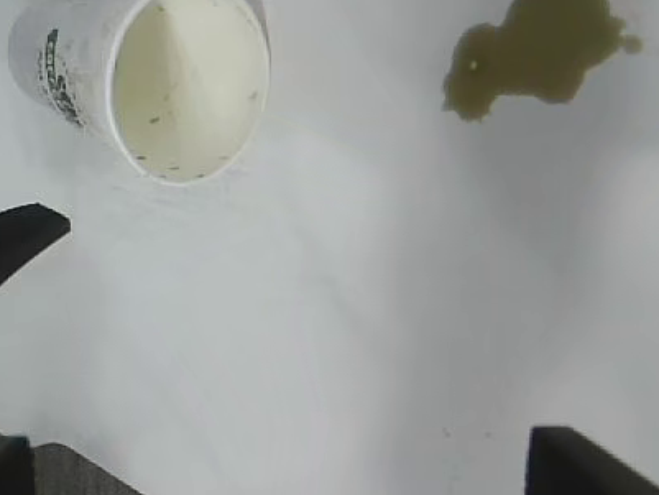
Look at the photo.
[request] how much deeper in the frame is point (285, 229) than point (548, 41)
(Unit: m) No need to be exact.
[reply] 0.09m
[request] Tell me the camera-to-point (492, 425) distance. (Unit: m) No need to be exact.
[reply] 0.34m
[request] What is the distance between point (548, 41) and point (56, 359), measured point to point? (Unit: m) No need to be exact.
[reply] 0.34m
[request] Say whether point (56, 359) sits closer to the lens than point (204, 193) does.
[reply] Nope
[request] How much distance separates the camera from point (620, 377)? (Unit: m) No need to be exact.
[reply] 0.31m
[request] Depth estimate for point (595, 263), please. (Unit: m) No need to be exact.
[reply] 0.31m
